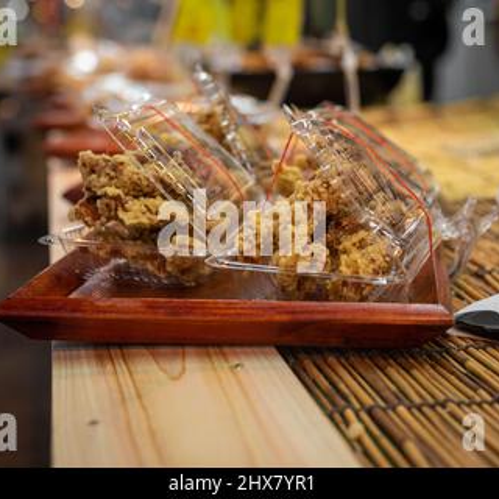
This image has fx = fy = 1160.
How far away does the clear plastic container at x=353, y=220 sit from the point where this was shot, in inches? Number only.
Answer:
31.8
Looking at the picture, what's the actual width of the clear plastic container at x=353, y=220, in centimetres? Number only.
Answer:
12.1
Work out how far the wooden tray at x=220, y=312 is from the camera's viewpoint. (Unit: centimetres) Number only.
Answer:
76.5
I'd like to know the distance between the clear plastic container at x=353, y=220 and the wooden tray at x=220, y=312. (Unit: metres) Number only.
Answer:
0.119
